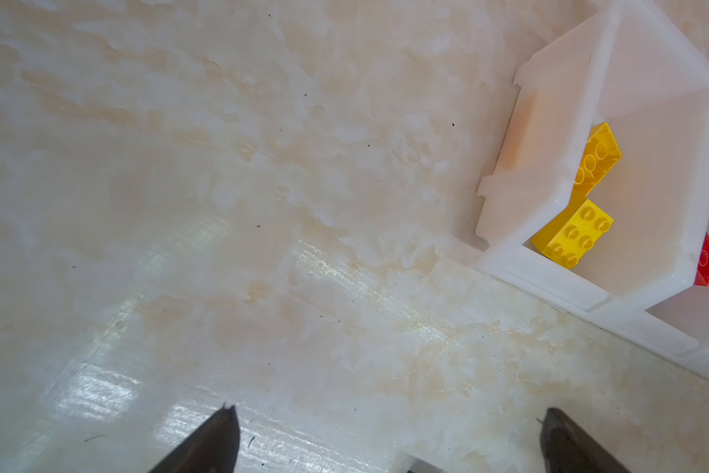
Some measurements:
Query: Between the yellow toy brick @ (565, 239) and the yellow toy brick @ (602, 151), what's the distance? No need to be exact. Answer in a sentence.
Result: In the real scene, the yellow toy brick @ (565, 239) and the yellow toy brick @ (602, 151) are separated by 3 inches, point to point.
